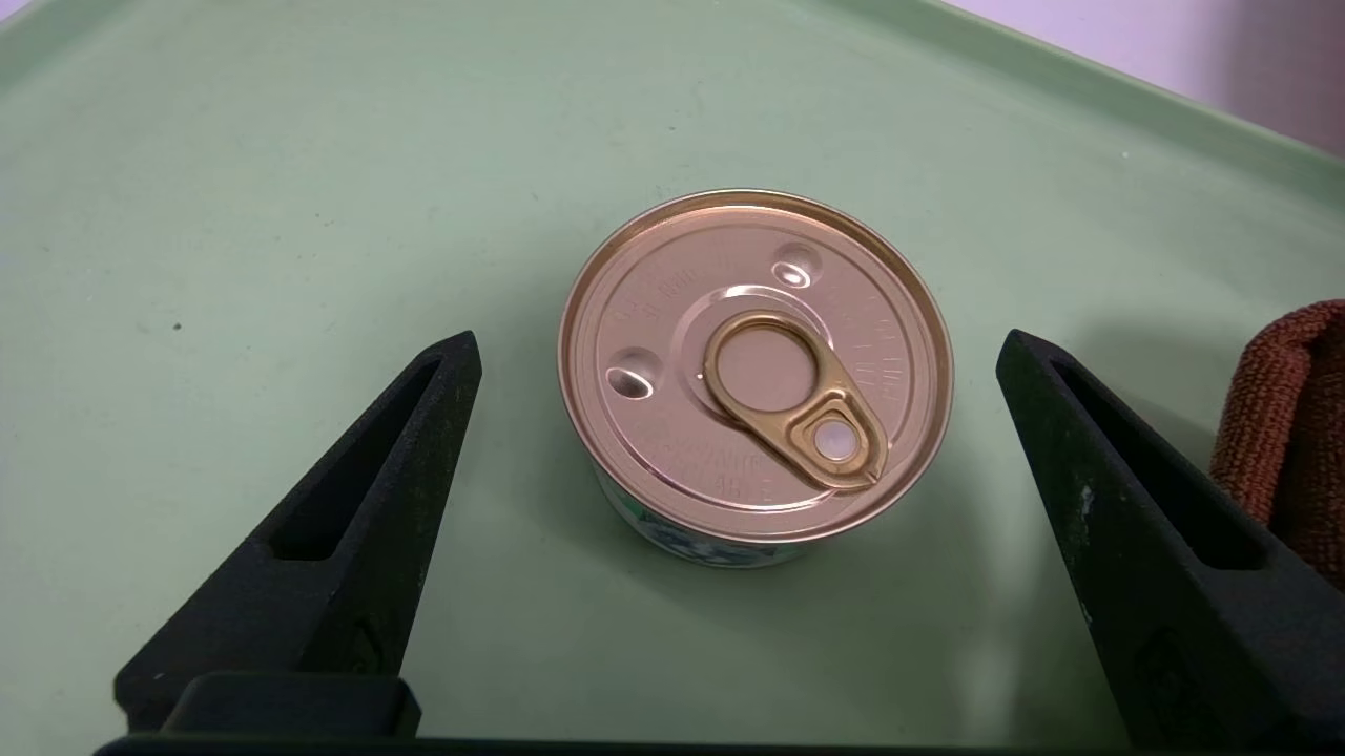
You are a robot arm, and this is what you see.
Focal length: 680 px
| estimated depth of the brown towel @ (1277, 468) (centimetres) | 10.3 |
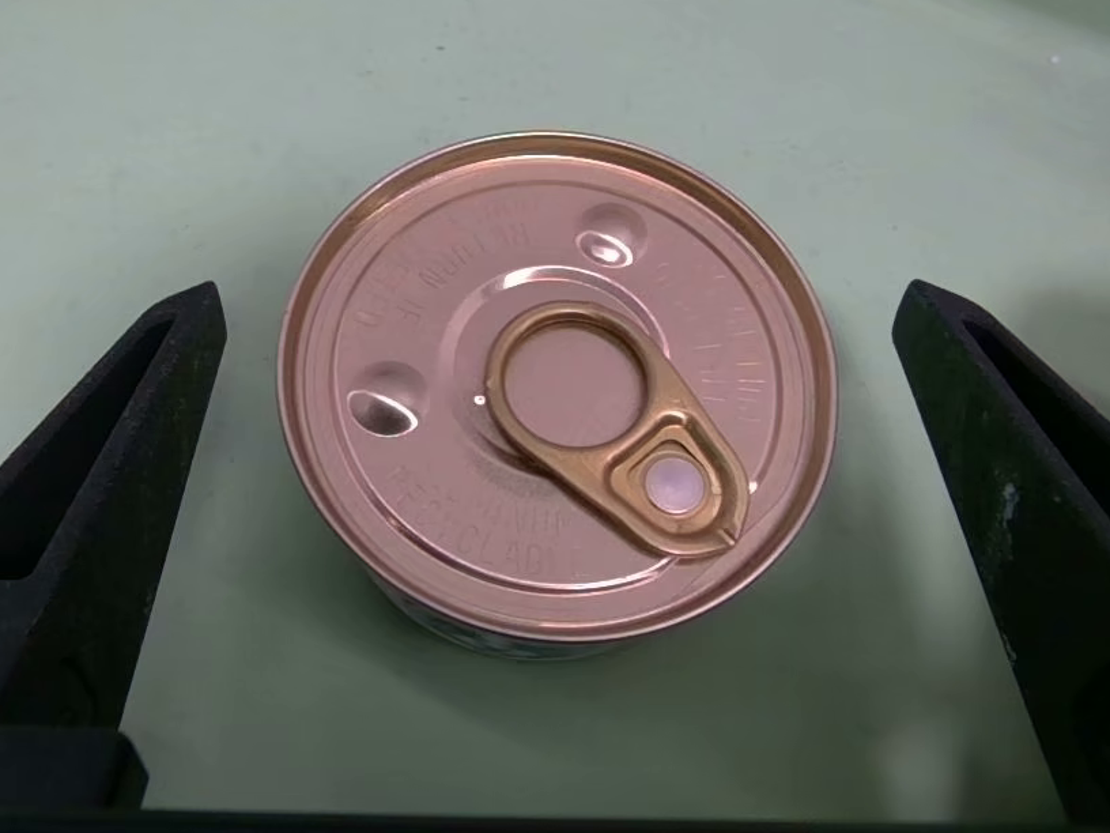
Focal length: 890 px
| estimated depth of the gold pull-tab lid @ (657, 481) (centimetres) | 10.1 |
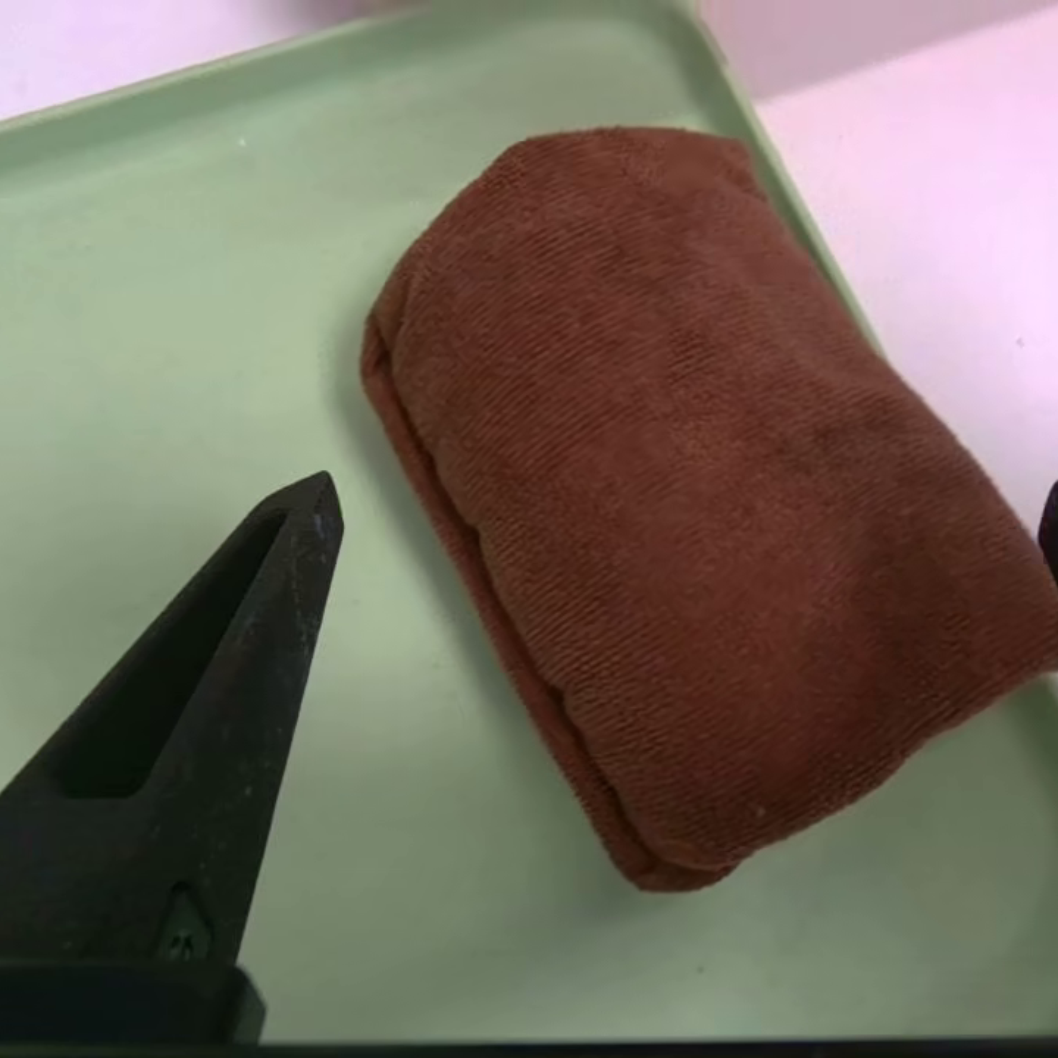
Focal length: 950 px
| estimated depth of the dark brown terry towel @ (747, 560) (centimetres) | 14.1 |
